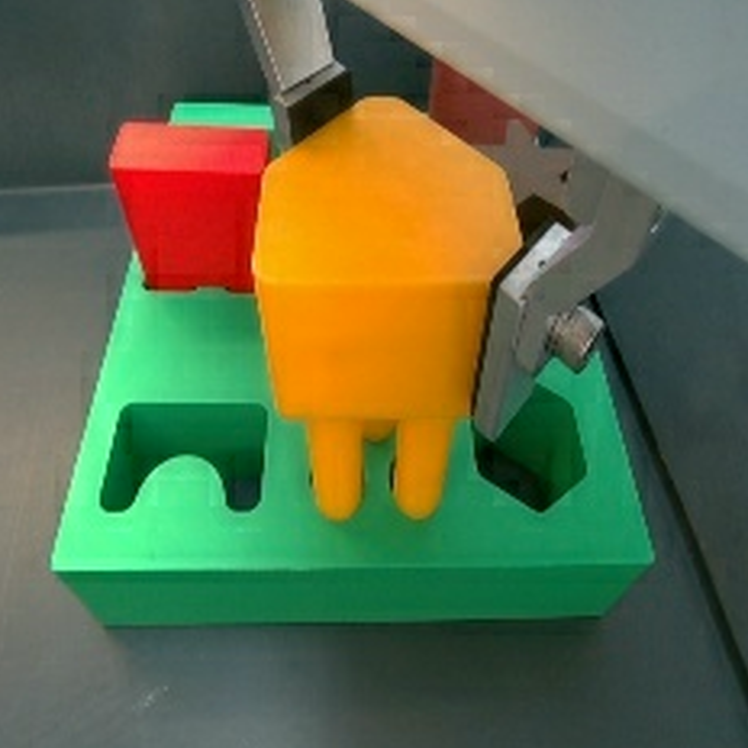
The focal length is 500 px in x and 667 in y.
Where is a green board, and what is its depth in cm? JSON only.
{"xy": [191, 498], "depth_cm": 19.5}
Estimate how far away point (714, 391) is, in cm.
25.9
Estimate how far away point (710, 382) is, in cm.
26.1
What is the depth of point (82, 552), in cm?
18.3
